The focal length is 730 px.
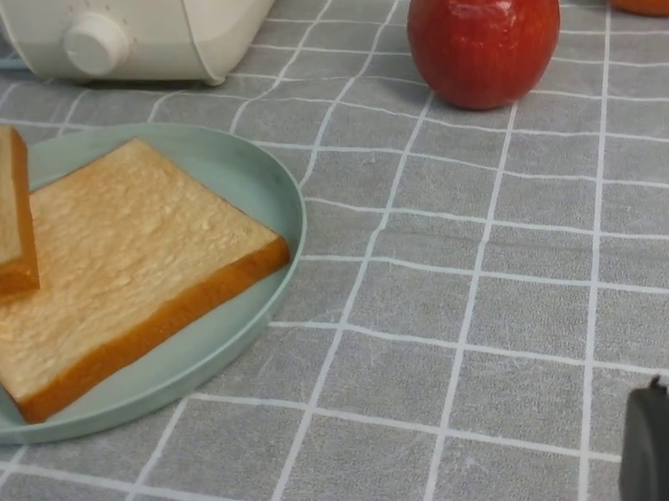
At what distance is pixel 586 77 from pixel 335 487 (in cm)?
29.6

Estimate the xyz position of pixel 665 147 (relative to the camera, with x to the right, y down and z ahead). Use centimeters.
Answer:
(16.9, -5.3, 36.3)

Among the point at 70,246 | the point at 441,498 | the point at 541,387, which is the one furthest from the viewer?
the point at 70,246

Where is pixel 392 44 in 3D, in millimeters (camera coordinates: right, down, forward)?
(38, -135, 483)

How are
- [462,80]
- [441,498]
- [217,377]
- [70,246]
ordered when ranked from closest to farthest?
1. [441,498]
2. [217,377]
3. [70,246]
4. [462,80]

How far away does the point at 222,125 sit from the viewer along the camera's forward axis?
41.4 centimetres

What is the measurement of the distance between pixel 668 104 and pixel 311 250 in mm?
217

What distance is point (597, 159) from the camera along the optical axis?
1.190 ft

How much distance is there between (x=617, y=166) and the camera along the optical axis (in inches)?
14.00

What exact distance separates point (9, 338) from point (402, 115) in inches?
8.92

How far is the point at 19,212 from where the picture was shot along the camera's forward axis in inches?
12.68

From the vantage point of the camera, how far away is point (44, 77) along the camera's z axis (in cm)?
46.0

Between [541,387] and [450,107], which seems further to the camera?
[450,107]

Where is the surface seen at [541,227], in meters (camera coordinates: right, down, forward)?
(0.095, -0.011, 0.329)

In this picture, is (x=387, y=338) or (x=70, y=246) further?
(x=70, y=246)

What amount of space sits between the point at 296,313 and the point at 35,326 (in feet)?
0.323

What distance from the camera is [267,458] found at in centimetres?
25.7

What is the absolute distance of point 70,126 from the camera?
1.431ft

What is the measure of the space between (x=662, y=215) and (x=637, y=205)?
0.040ft

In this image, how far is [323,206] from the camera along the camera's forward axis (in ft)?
1.181

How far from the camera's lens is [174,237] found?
32.8cm

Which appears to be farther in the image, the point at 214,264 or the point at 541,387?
the point at 214,264

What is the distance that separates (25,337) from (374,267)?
0.138 m
